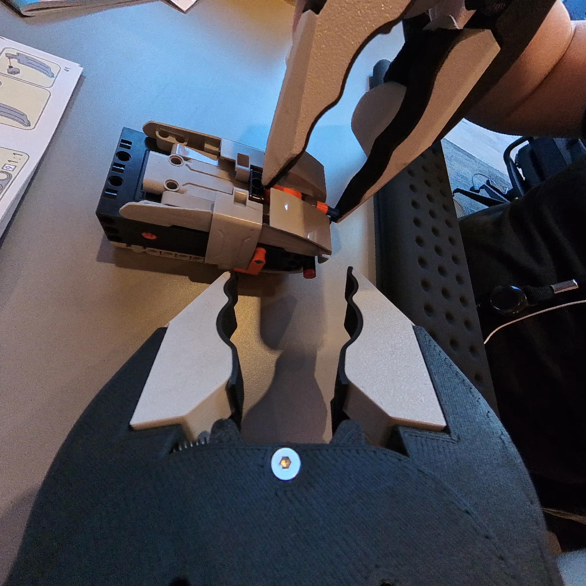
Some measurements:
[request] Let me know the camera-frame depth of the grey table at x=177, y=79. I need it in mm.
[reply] 201 mm
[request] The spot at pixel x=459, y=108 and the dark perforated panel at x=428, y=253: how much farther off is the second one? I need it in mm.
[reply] 91 mm
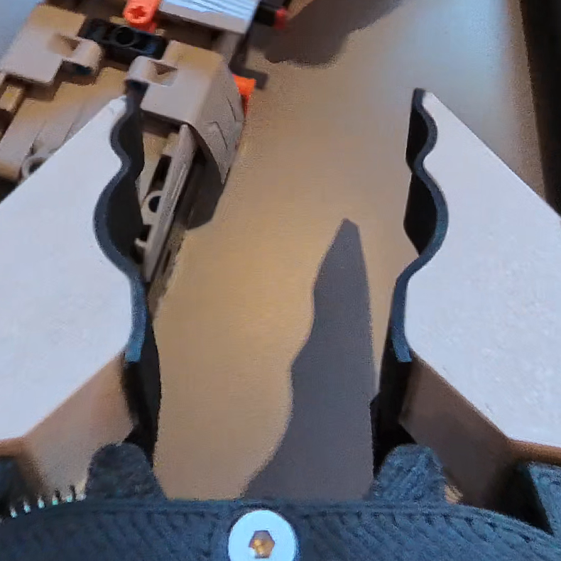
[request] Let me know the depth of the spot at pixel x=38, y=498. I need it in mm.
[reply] 73 mm
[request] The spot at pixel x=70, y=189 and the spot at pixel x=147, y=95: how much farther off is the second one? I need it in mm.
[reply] 50 mm
